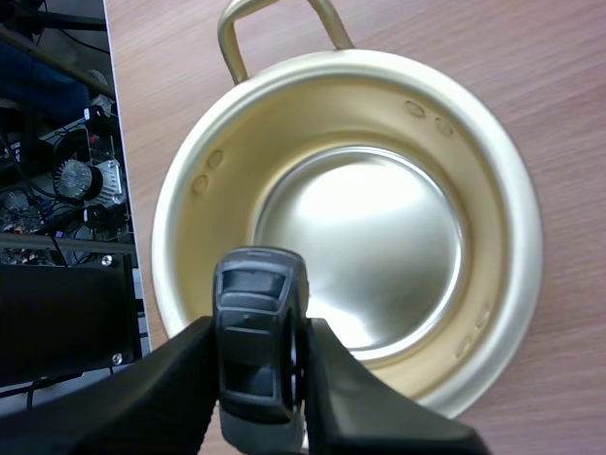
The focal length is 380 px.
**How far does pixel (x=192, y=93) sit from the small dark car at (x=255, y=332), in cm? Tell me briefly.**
Around 22.7 cm, point to point.

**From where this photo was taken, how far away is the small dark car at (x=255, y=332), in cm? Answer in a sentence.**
That's 10.1 cm.

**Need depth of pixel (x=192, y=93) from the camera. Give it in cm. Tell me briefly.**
27.6 cm from the camera.

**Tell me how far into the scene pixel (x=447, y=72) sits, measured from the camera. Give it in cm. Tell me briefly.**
Looks like 22.0 cm.

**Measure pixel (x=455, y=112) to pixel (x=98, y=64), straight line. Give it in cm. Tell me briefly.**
About 143.1 cm, straight-line.

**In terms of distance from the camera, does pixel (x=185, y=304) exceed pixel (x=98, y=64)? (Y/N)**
N

